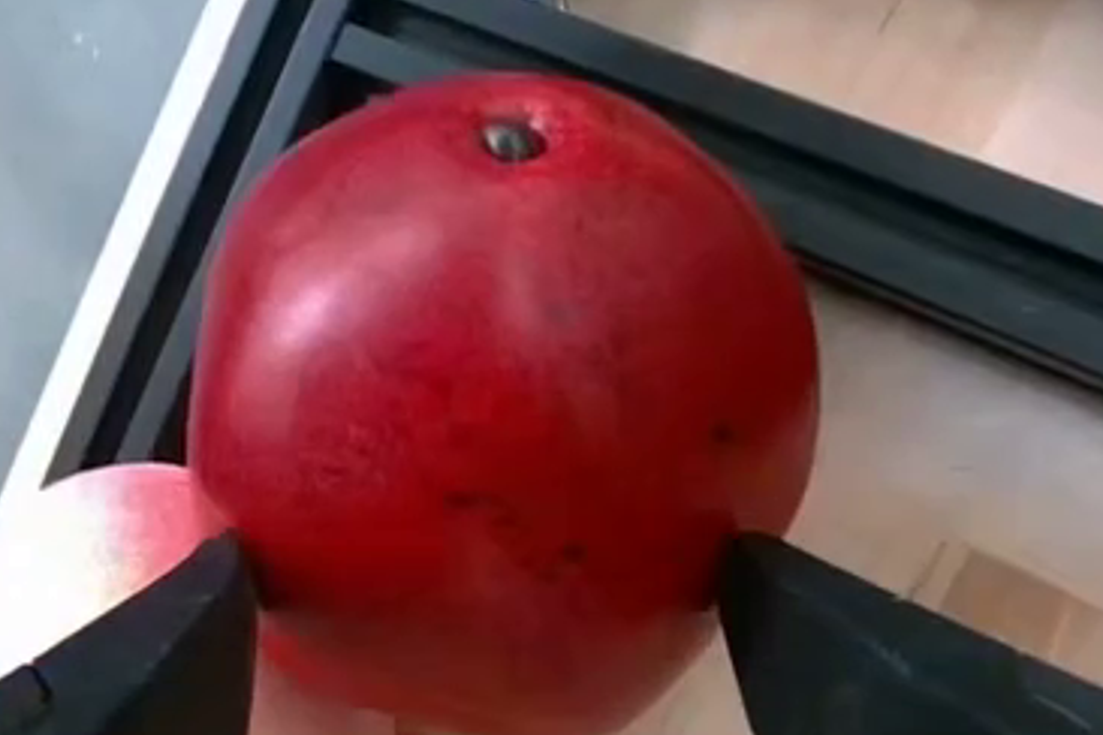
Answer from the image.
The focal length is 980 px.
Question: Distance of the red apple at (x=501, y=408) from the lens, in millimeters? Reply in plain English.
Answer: Looking through the camera, the red apple at (x=501, y=408) is about 91 millimeters away.

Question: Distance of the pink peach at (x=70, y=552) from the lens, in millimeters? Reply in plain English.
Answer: Looking through the camera, the pink peach at (x=70, y=552) is about 121 millimeters away.

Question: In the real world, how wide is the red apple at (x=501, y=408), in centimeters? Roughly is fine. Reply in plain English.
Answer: Width-wise, the red apple at (x=501, y=408) comes in at 7 centimeters.

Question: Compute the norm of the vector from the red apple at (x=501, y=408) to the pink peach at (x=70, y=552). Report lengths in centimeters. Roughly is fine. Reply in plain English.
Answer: Going straight from the red apple at (x=501, y=408) to the pink peach at (x=70, y=552) covers 6 centimeters.

